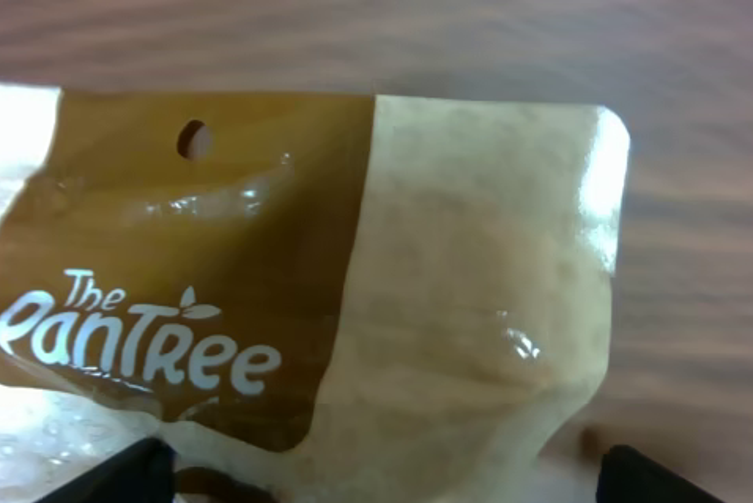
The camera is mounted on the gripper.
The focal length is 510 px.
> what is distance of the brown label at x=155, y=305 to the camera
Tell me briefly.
Approximately 10.9 cm.
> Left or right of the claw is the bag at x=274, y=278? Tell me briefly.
From what I can see, left.
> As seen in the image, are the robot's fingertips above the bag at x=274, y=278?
No.
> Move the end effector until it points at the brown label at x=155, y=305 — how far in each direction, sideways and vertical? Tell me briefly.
Go 5.1 cm left and 2.1 cm up.
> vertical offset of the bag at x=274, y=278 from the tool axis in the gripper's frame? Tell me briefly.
Target offset 2.7 cm up.
